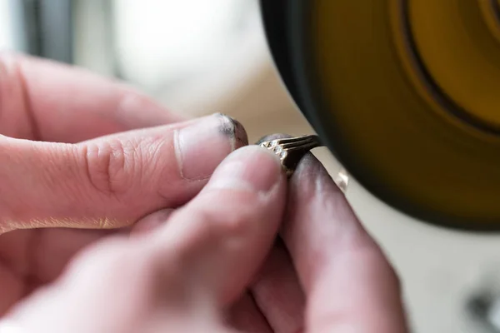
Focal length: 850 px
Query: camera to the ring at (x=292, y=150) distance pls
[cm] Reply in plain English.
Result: Seen from the camera, the ring at (x=292, y=150) lies at a depth of 20.8 cm.
